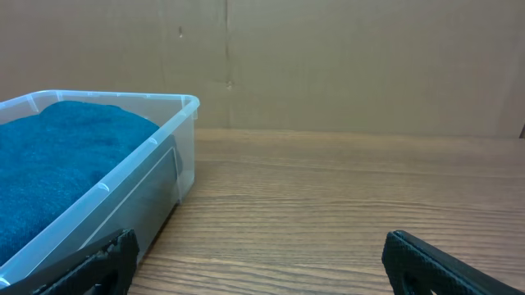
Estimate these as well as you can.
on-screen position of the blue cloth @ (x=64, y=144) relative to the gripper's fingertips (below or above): Above.
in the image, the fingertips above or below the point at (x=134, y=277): Above.
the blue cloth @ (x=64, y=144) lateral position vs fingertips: Left: 22.5cm.
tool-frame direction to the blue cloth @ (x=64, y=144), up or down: Down.
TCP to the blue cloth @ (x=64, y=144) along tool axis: 20.1cm.
